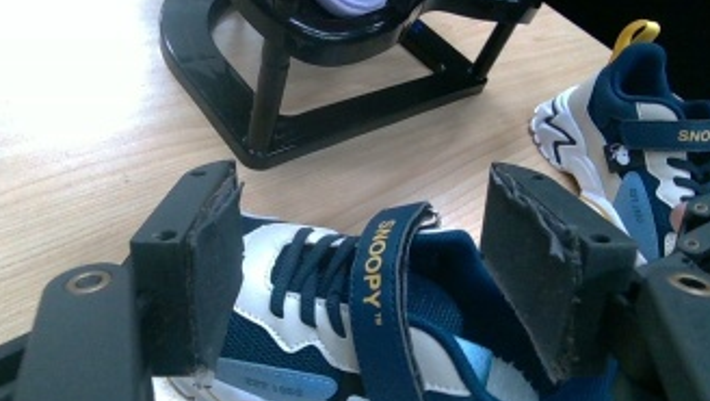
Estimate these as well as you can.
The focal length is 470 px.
the spot at pixel 375,369 depth (from camera) (cm):
15.8
the spot at pixel 94,339 depth (cm):
6.0
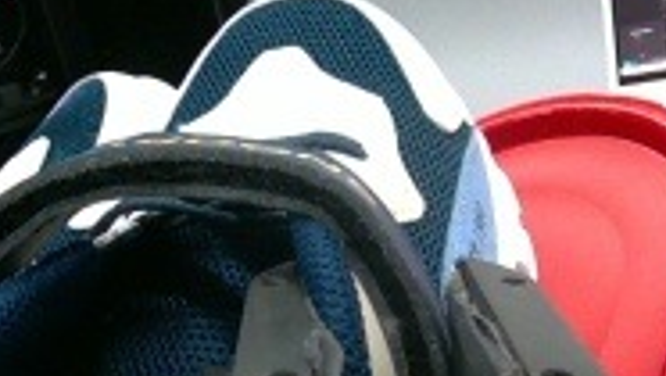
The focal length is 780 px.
the spot at pixel 141,188 depth (from camera) (cm):
9.5
the spot at pixel 331,134 depth (cm):
13.7
